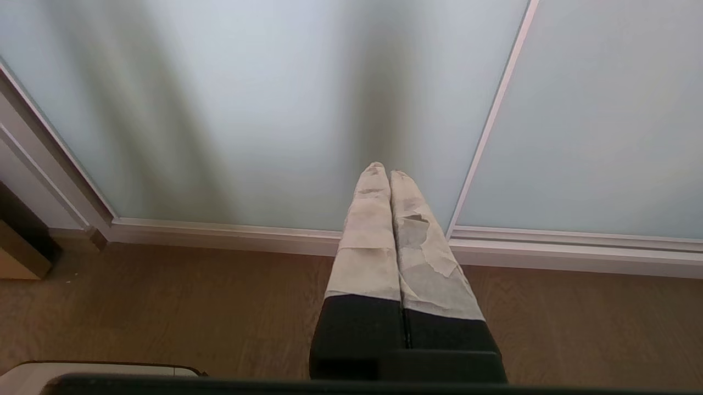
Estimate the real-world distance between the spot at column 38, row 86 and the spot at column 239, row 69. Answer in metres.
That's roughly 0.345 m.
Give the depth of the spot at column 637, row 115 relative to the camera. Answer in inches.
21.3 in, roughly.
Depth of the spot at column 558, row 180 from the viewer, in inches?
25.8 in.
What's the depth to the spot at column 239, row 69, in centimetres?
About 52.8 cm.
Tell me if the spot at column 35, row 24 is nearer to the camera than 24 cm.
no
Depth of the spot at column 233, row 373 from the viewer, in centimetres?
69.8 cm from the camera.
